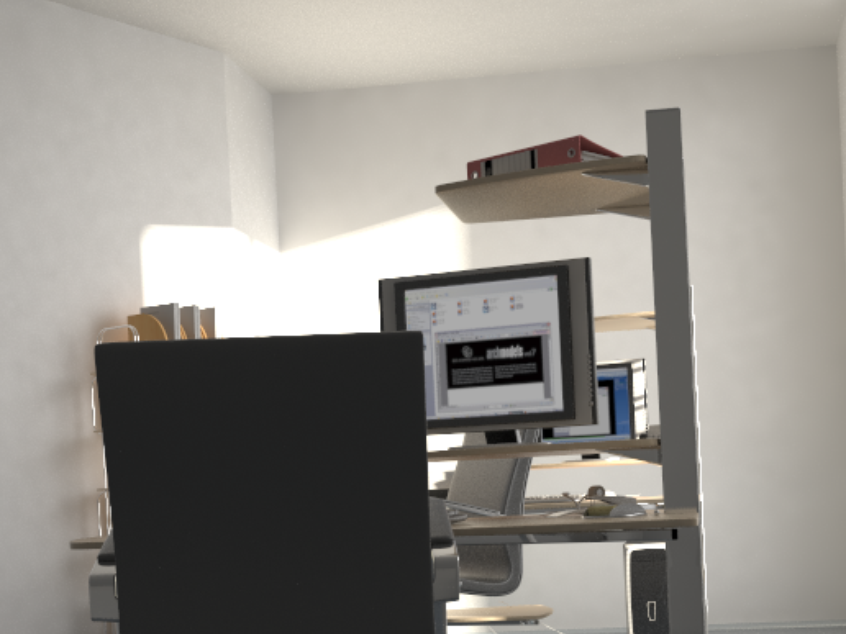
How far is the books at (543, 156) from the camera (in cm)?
330.2
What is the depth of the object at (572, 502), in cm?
319.2
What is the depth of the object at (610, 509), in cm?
291.0
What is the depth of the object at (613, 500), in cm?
310.7
